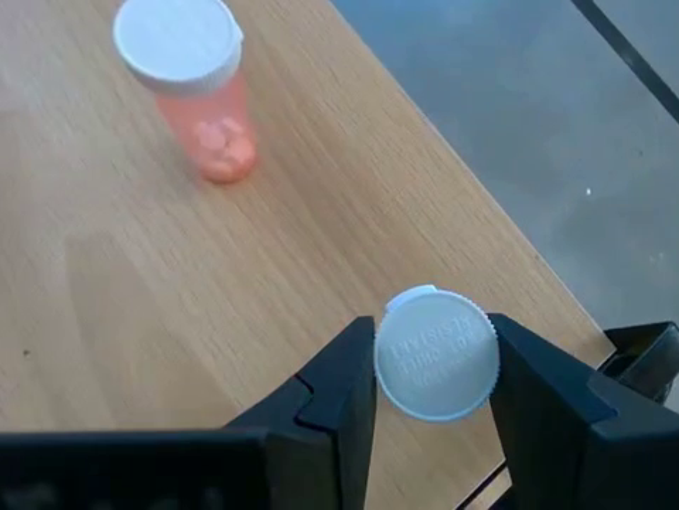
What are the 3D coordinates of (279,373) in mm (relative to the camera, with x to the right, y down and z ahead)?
(-19, 38, 148)

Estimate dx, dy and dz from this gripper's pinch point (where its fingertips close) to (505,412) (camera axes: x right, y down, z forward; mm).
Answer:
(9, 11, -23)

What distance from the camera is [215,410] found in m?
0.145

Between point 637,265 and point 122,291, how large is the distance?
56.36 inches

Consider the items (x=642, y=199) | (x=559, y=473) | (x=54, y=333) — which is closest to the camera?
(x=559, y=473)

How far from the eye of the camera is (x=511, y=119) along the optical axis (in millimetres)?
1329

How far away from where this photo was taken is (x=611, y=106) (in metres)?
1.373

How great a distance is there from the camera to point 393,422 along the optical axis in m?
0.146

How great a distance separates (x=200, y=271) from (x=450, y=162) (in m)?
0.097

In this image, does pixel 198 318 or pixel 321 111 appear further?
pixel 321 111

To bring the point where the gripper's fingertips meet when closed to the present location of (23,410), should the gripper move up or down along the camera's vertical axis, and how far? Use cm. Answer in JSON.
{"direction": "down", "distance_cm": 2.6}

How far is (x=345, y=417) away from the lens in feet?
0.215

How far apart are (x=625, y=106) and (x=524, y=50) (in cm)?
37.8

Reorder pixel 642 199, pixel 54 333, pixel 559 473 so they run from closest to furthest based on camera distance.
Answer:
pixel 559 473, pixel 54 333, pixel 642 199

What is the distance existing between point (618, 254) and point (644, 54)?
0.741 metres

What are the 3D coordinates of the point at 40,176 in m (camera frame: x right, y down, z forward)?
(-0.097, -0.026, 0.161)

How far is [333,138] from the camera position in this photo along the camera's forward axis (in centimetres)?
17.1

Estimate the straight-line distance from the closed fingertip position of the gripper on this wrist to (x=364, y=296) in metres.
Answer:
0.051

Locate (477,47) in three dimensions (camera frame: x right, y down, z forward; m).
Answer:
(0.430, -0.645, 1.385)

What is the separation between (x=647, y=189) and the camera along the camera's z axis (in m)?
1.306

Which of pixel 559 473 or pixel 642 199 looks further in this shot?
pixel 642 199

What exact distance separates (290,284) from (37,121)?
4.01 inches

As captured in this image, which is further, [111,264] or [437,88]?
[437,88]

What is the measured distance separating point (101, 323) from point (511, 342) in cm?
12.4

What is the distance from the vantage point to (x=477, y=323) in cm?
9.1

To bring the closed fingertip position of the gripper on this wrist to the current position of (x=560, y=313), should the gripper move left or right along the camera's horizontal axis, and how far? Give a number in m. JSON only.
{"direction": "right", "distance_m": 0.057}

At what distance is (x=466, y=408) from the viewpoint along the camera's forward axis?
0.287 ft
